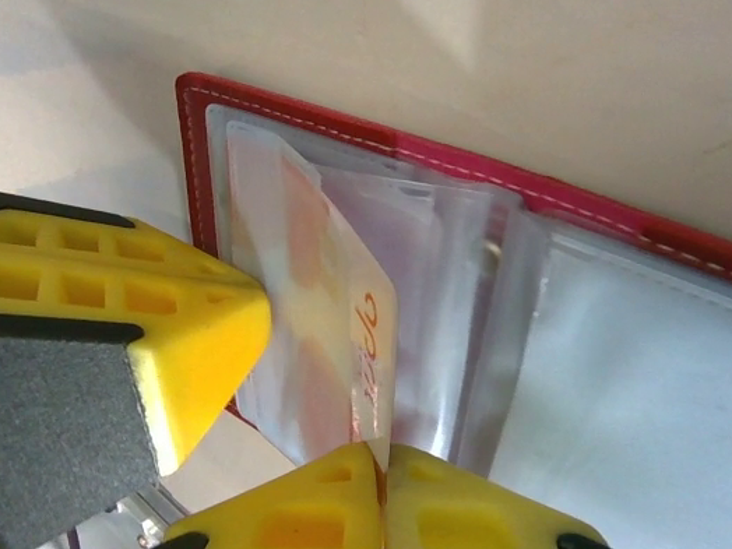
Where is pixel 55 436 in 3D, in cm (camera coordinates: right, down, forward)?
(-5.5, 2.9, 9.7)

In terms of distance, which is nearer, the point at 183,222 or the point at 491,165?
the point at 491,165

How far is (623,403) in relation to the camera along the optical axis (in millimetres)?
84

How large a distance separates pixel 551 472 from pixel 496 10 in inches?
3.05

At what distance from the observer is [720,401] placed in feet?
0.247

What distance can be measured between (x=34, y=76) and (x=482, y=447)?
182 millimetres

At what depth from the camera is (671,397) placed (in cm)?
7.9

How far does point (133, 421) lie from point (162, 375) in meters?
0.011

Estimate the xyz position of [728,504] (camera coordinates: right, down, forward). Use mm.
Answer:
(54, 34, 80)

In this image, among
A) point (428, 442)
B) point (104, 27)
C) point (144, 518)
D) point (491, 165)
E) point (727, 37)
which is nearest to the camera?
point (727, 37)

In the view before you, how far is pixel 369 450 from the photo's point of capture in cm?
8.7

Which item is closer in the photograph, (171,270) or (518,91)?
(518,91)

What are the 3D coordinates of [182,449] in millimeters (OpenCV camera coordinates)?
(-37, 35, 111)

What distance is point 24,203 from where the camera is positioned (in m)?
0.121

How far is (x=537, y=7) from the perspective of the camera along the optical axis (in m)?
0.074

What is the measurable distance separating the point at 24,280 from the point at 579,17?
102 mm

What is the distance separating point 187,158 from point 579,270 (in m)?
0.097

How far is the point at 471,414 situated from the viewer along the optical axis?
4.09 inches

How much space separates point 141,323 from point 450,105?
0.067m

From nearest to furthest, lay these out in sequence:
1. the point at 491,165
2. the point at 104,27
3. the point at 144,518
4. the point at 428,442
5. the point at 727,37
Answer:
the point at 727,37, the point at 491,165, the point at 428,442, the point at 104,27, the point at 144,518

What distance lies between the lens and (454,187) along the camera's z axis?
91 millimetres

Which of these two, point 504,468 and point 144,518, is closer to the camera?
point 504,468

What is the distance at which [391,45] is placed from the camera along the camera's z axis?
9.1cm
